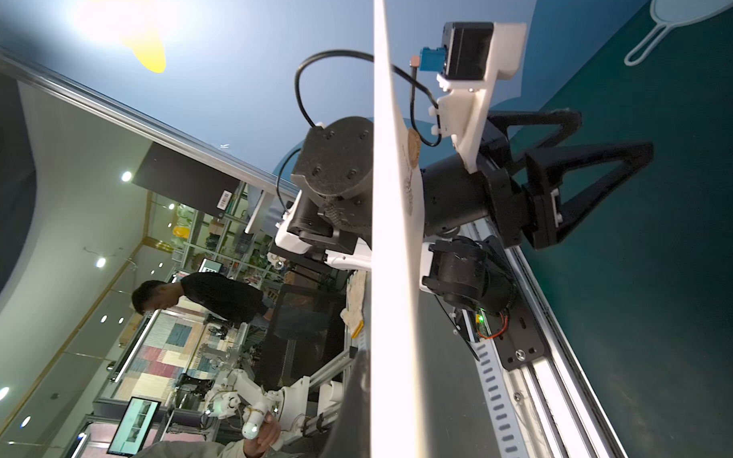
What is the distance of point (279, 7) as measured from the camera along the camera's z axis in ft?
1.450

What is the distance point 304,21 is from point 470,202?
44.9 cm

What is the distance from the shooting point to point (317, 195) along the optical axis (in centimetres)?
16.9

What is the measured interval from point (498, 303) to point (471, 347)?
98mm

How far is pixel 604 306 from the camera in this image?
1.101 feet

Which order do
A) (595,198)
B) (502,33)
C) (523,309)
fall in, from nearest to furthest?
(502,33)
(595,198)
(523,309)

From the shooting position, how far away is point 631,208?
0.342 m

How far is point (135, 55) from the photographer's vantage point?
0.494 metres

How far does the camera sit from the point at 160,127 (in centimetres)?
57.4

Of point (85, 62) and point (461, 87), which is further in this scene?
point (85, 62)

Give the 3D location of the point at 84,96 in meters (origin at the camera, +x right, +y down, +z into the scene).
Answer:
(-0.569, -0.249, 0.524)

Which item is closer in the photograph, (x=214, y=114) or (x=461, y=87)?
(x=461, y=87)

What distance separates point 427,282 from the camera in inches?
15.03

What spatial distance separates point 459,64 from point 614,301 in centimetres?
33.7

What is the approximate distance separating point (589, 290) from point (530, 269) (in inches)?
3.21

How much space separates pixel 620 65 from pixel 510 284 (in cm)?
36.1

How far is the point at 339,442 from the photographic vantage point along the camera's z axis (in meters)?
0.065

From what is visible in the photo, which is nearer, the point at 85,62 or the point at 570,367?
the point at 570,367

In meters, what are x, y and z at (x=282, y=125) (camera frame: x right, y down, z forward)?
(-0.186, -0.215, 0.585)

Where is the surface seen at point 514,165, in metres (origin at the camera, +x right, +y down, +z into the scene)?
(0.105, -0.043, 0.191)

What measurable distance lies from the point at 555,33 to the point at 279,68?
500mm

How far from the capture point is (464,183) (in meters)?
0.199

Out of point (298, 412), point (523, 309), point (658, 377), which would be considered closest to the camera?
point (658, 377)
